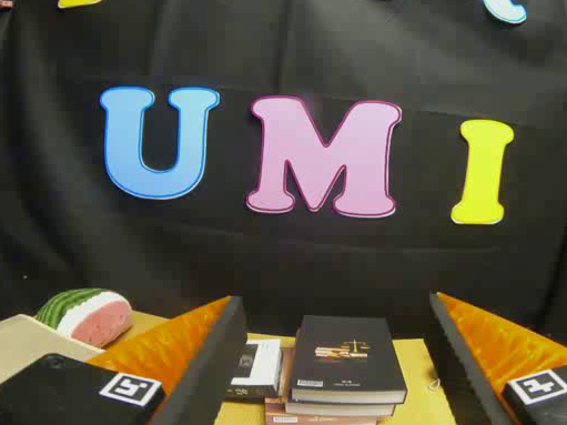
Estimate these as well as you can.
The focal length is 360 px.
| distance from the watermelon slice located at x=88, y=316 to the spot at x=180, y=190 | 44.5 cm |
| 3D dist the spot at x=462, y=39 to the spot at x=361, y=297 | 85.7 cm |
| the watermelon slice located at x=88, y=316 z distance from camera | 62.7 cm |
| camera range to the spot at x=361, y=297 | 92.6 cm |
| distance the spot at x=229, y=34 to the spot at x=54, y=43 | 60.3 cm |
